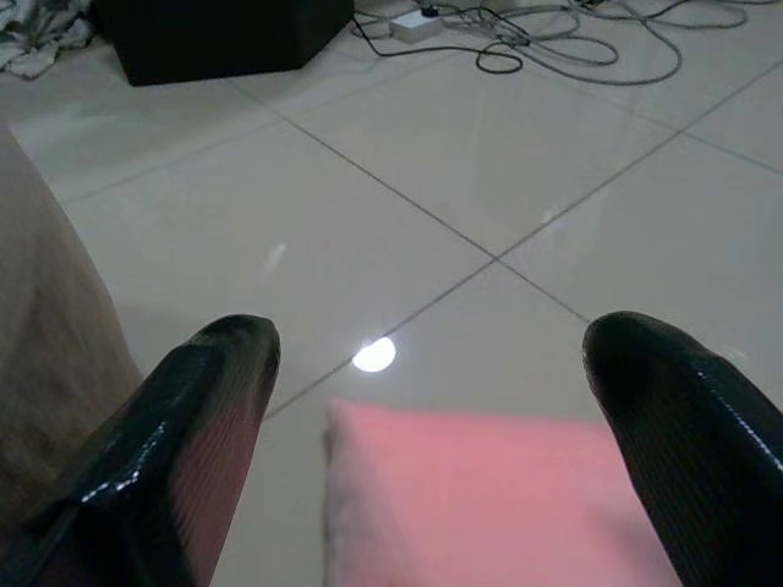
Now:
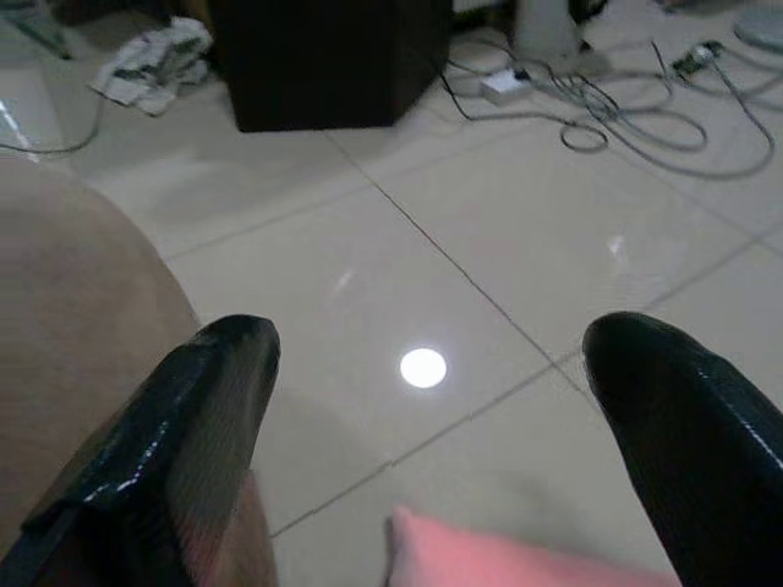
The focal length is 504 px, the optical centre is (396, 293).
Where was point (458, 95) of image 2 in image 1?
[369, 38]
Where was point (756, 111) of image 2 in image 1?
[660, 30]
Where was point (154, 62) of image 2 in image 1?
[21, 19]
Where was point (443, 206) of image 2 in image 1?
[361, 131]
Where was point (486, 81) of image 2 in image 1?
[394, 20]
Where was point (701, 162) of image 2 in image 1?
[616, 73]
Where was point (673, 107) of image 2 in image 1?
[582, 32]
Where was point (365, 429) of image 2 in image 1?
[294, 346]
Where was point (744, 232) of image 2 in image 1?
[666, 126]
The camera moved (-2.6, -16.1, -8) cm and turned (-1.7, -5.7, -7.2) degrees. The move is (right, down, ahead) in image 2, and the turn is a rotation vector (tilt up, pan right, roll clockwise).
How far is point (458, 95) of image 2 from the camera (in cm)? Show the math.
Same point in image 1: (369, 38)
Lens distortion: small
Corrected for the turn = (369, 38) rotated by (1.7, 5.7, 7.2) degrees = (453, 20)
Shift in y = 20 - 95 = -75 px
Pixels from centre = 20 - 293 = -273 px
Depth = (focal length * move down - pixels from centre * move ahead) / shift = (504 * (-16.1) - (-273) * (-8)) / (-75) = (-8114.4 - 2184) / (-75) = -10298.4 / (-75) = 137.3 cm
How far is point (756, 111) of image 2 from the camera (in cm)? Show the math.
Same point in image 1: (660, 30)
Lens distortion: small
Corrected for the turn = (660, 30) rotated by (1.7, 5.7, 7.2) degrees = (768, 34)
Shift in y = 34 - 111 = -77 px
Pixels from centre = 34 - 293 = -259 px
Depth = (focal length * move down - pixels from centre * move ahead) / shift = (504 * (-16.1) - (-259) * (-8)) / (-77) = (-8114.4 - 2072) / (-77) = -10186.4 / (-77) = 132.3 cm
